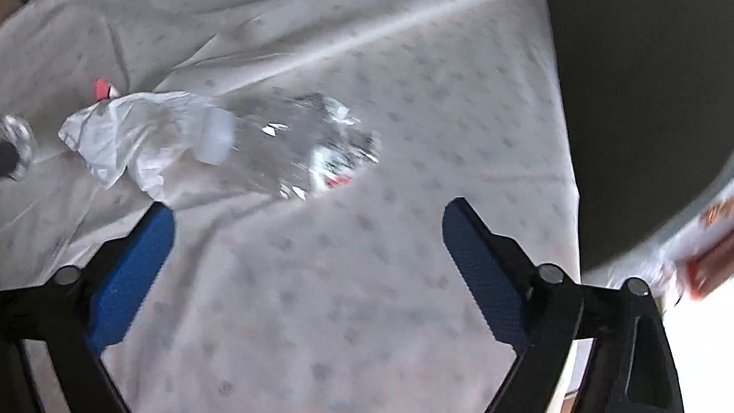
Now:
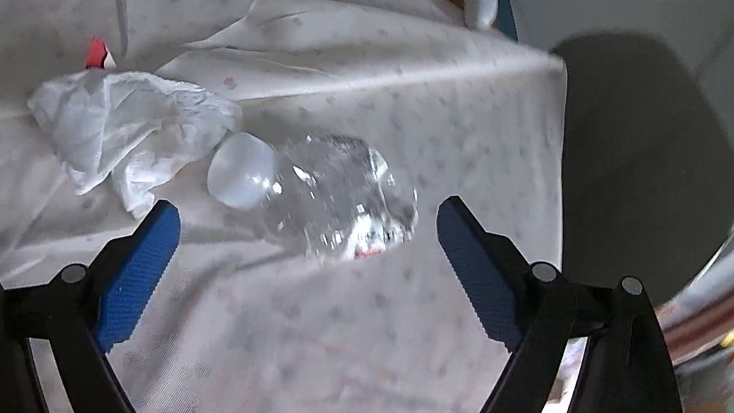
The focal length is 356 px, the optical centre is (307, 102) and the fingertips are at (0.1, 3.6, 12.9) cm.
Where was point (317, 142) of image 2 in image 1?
[282, 105]
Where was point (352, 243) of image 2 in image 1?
[318, 174]
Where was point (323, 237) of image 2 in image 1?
[294, 175]
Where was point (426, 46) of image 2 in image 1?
[377, 5]
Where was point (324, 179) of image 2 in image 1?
[288, 131]
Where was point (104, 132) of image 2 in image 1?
[116, 140]
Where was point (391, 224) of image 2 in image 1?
[350, 151]
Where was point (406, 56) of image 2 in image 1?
[359, 19]
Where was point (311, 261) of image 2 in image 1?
[294, 200]
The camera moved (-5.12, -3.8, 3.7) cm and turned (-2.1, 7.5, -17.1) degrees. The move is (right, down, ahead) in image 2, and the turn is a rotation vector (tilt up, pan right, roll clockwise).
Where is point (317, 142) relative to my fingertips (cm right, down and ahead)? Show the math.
Same point in image 1: (282, 105)
Lens distortion: small
Corrected for the turn = (282, 105) rotated by (2.1, -7.5, 17.1) degrees = (237, 77)
Parallax in x = 237 - 317 = -80 px
Pixels from centre = 237 - 307 = -70 px
Depth = (focal length * move right - pixels from centre * move ahead) / parallax = (356 * (-5.12) - (-70) * 3.7) / (-80) = (-1822.72 - (-259)) / (-80) = -1563.72 / (-80) = 19.5 cm
Right of the camera = (x - centre x) * depth / focal length = (317 - 307) * 19.5 / 356 = 0.5 cm
Down from the camera = (y - centre y) * depth / focal length = (142 - 102) * 19.5 / 356 = 2.2 cm
From the fingertips = (right, down, depth) - fingertips = (0.5, 2.2, 19.5) - (0.1, 3.6, 12.9) = (0.4, -1.4, 6.6) cm
Between the fingers? no
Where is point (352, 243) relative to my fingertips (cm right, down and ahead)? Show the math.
Same point in image 1: (318, 174)
Lens distortion: small
Corrected for the turn = (318, 174) rotated by (2.1, -7.5, 17.1) degrees = (252, 154)
Parallax in x = 252 - 352 = -100 px
Pixels from centre = 252 - 307 = -55 px
Depth = (focal length * move right - pixels from centre * move ahead) / parallax = (356 * (-5.12) - (-55) * 3.7) / (-100) = (-1822.72 - (-203.5)) / (-100) = -1619.22 / (-100) = 16.2 cm
Right of the camera: about 2.2 cm
Down from the camera: about 6.8 cm
From the fingertips = (right, down, depth) - fingertips = (2.2, 6.8, 16.2) - (0.1, 3.6, 12.9) = (2.1, 3.2, 3.3) cm
Between the fingers? no
